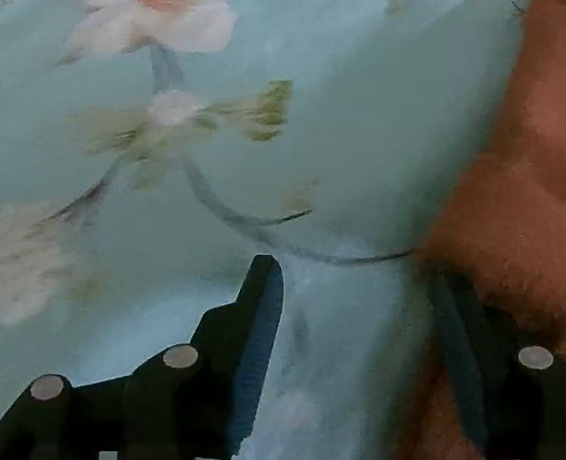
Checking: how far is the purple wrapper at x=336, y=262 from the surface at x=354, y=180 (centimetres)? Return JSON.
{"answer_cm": null}
How far away does the surface at x=460, y=254 sit from the point where this was shot (centimetres)? Return JSON.
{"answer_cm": 12.2}
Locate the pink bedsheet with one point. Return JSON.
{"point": null}
